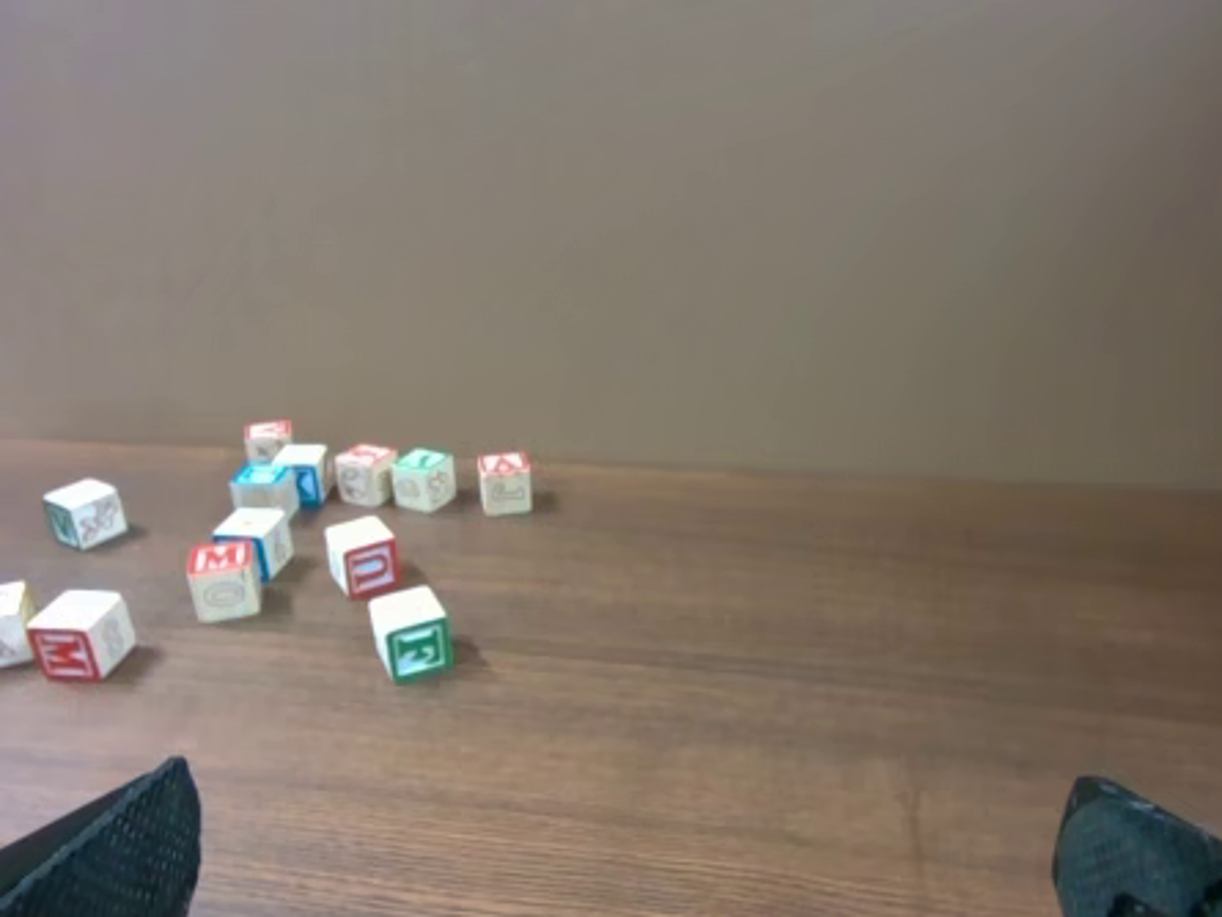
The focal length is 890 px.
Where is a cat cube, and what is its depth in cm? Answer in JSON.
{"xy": [83, 632], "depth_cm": 40.5}
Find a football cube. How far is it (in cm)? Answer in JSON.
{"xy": [83, 509], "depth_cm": 52.2}
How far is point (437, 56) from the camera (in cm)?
53.8
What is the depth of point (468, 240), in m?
0.586
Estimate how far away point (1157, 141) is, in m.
0.512
